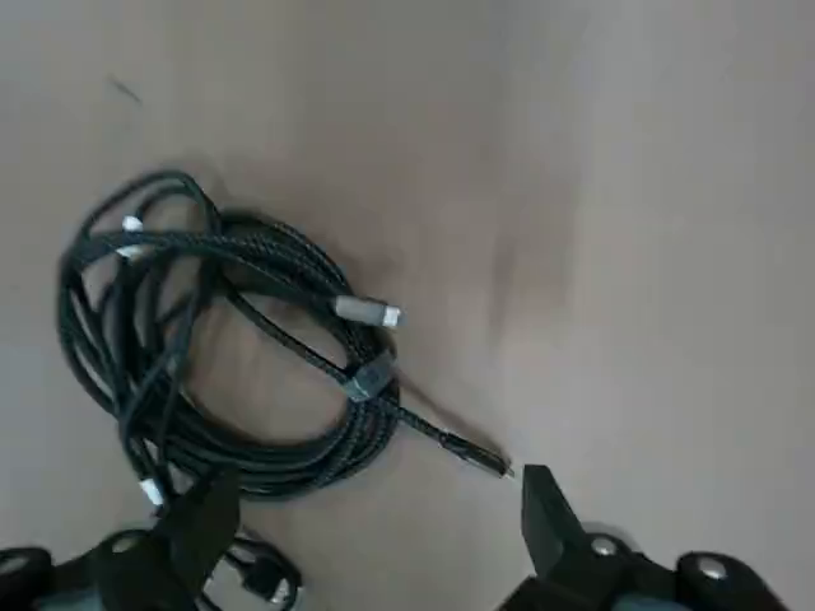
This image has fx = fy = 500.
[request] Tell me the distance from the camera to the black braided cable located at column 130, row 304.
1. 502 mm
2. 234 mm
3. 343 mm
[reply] 2
